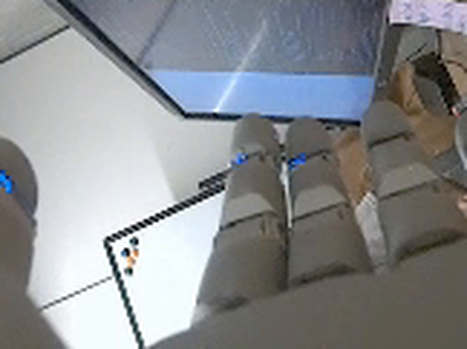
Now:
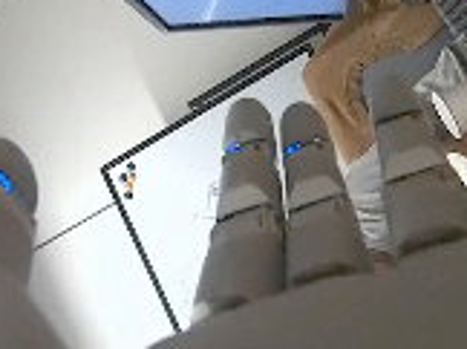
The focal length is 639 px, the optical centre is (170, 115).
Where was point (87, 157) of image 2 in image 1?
[92, 225]
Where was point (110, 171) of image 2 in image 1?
[114, 243]
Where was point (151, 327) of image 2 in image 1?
out of view
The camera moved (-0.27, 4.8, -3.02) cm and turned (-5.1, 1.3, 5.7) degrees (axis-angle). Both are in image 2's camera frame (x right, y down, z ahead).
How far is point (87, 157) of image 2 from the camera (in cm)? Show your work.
Same point in image 1: (92, 225)
Lens distortion: small, but non-square pixels can throw off triangulation
Estimated depth ≈ 242.6 cm
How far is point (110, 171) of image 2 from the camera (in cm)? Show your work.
Same point in image 1: (114, 243)
Lens distortion: small, but non-square pixels can throw off triangulation
Estimated depth ≈ 210.2 cm
